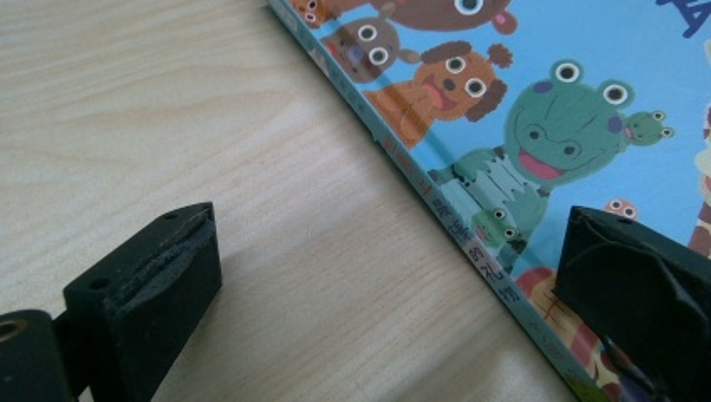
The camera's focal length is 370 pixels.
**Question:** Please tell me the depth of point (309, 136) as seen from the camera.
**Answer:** 12.7 centimeters

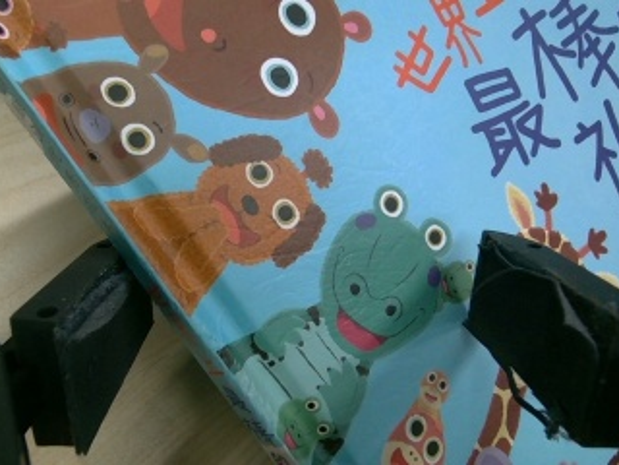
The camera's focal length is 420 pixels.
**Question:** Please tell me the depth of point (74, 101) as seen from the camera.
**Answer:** 7.7 centimeters

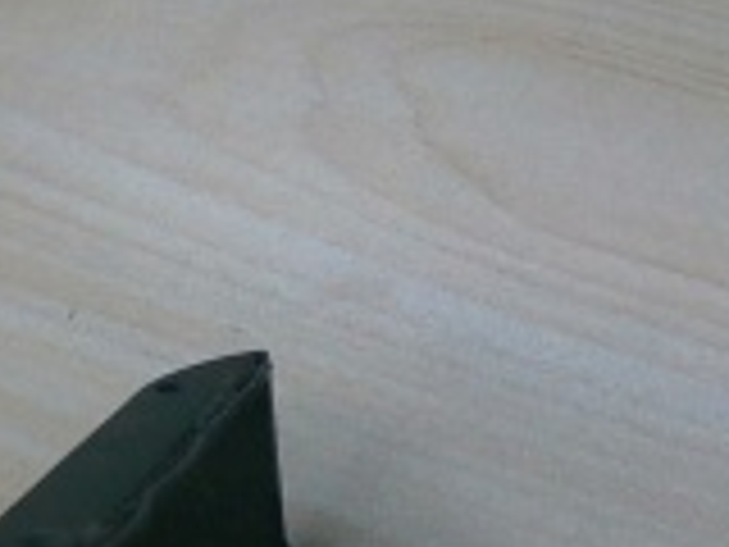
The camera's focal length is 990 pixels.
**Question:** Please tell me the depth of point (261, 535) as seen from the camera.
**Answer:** 9.0 centimeters

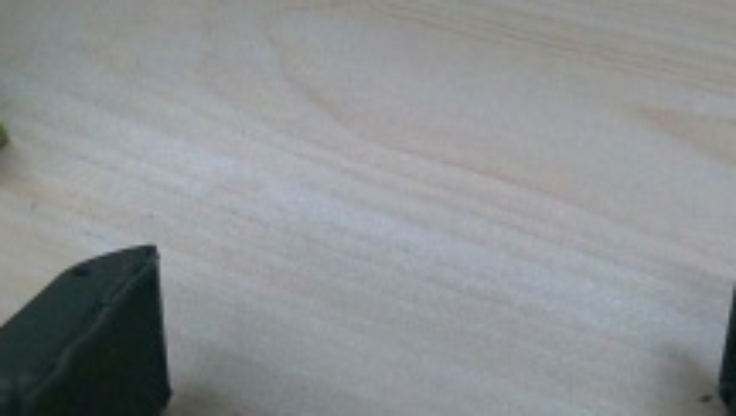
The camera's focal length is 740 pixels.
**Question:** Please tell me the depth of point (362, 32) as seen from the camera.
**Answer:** 14.3 centimeters

